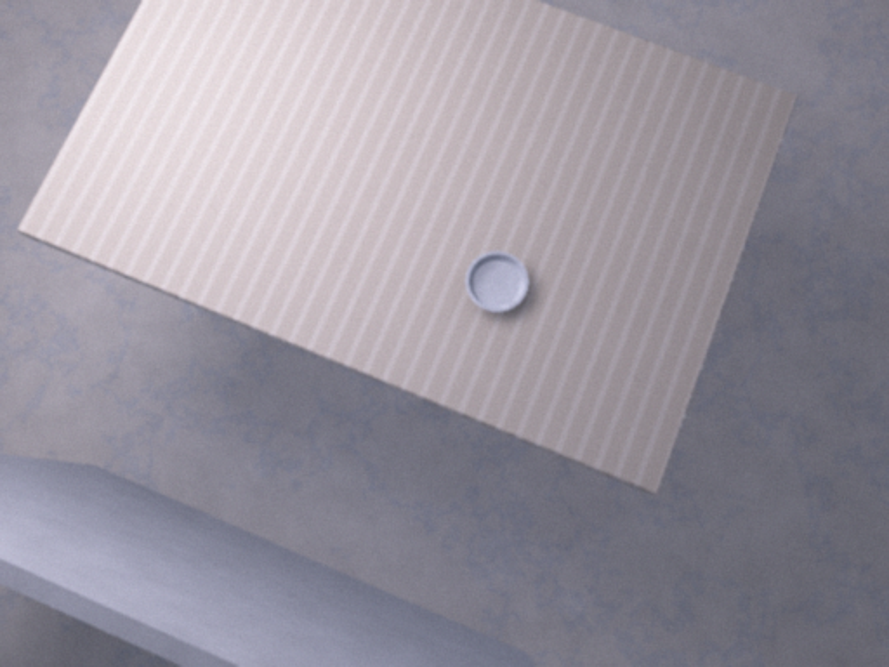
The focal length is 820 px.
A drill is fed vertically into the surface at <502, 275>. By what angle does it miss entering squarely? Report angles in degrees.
0°

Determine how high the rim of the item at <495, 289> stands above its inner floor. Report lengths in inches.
0.5 inches

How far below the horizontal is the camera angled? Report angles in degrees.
78°

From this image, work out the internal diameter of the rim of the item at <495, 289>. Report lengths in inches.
3.0 inches

